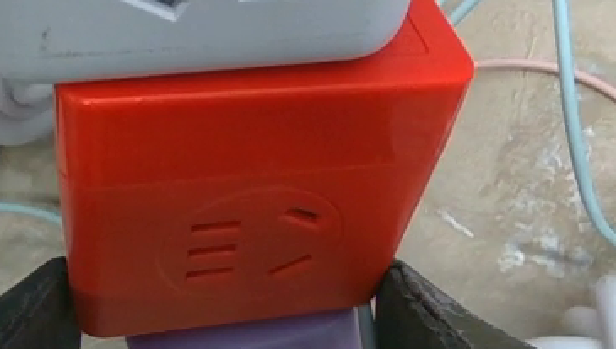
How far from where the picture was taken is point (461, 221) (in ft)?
0.77

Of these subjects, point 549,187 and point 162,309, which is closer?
point 162,309

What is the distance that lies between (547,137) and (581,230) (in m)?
0.03

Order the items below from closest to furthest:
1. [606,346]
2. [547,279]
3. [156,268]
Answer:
1. [156,268]
2. [606,346]
3. [547,279]

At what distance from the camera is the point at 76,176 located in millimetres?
99

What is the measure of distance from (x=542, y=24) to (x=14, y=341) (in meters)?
0.21

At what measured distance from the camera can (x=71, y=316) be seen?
12.8 centimetres

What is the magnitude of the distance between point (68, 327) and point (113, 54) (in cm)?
6.1

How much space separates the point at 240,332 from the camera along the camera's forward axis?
14.2cm

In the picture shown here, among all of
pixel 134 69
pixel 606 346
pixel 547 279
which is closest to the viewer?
pixel 134 69

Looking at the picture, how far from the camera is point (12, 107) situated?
0.747ft

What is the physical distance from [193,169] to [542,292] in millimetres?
157

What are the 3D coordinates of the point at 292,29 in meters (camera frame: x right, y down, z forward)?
(-0.002, -0.018, 0.090)

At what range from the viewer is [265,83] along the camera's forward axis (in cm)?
9.5

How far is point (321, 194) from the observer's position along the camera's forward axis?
0.372 feet

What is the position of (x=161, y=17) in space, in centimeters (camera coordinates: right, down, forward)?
(-1.7, -1.8, 8.3)

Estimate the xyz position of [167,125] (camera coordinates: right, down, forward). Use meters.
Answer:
(-0.018, -0.006, 0.094)

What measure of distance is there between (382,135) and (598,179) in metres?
0.15

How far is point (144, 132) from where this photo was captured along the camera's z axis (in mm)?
94

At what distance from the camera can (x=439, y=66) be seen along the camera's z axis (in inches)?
4.00

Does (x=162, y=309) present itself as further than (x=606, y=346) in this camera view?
No

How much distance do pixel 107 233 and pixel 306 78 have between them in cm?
3.9

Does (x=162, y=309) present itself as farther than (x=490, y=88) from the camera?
No
